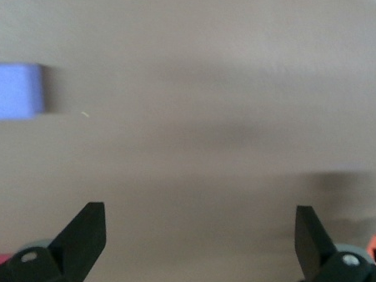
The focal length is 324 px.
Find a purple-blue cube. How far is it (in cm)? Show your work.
Pixel: (0, 91)
Opposite edges: (1, 63), (1, 119)
Size in pixels = 119 - 63 = 56 px
Physical size ≈ 6.0 cm
Depth = focal length · physical size / size in pixels = 324 · 6.0 / 56 = 34.7 cm
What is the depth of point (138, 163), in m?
0.459
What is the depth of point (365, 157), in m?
0.583
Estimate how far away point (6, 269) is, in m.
0.100
